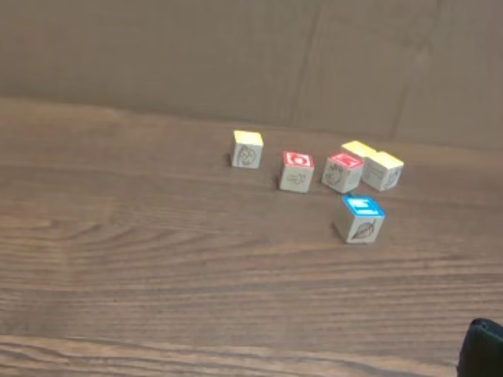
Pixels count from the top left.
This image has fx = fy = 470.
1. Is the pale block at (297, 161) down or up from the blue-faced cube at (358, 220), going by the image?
up
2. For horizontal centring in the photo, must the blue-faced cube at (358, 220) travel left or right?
left
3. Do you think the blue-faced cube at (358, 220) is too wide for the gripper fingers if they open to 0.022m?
yes
